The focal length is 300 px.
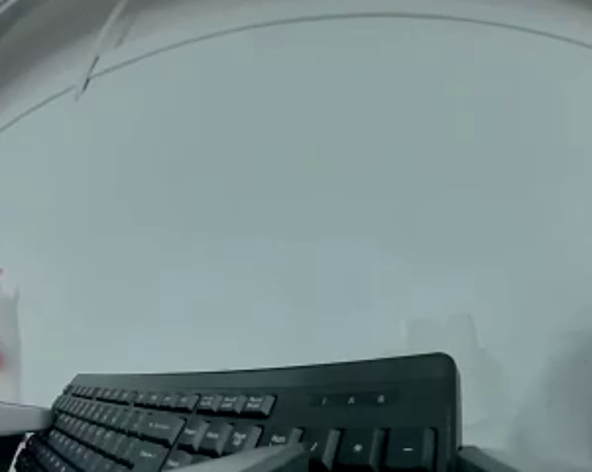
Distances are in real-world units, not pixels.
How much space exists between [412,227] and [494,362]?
353 mm

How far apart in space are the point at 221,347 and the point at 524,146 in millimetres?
920

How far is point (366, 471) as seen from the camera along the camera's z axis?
3.34 inches

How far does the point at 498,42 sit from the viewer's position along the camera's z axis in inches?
32.92

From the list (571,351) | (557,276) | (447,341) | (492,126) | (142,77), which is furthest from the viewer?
(142,77)

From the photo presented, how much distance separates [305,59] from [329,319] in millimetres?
791

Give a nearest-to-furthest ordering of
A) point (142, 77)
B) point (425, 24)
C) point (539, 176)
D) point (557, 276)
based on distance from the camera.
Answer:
1. point (557, 276)
2. point (539, 176)
3. point (425, 24)
4. point (142, 77)

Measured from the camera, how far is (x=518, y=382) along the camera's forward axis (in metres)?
0.452

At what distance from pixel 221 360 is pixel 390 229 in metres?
0.470

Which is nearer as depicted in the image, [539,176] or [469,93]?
[539,176]

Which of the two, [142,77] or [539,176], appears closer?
[539,176]

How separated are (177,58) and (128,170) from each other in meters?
0.479

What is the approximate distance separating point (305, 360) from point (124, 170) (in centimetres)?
76.6

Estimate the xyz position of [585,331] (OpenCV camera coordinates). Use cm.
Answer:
(65.3, 19.4, 44.8)

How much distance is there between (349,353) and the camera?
1.842 feet

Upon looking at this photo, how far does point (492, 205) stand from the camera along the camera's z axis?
2.016ft

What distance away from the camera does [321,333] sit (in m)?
0.590

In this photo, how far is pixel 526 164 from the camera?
0.639 metres

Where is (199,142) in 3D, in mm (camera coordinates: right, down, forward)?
(-272, -262, 861)

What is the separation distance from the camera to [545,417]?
1.324ft

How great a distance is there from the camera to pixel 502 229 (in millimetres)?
587

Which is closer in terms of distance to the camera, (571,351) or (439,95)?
(571,351)

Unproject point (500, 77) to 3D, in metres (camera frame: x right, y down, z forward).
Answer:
(0.598, -0.537, 0.768)
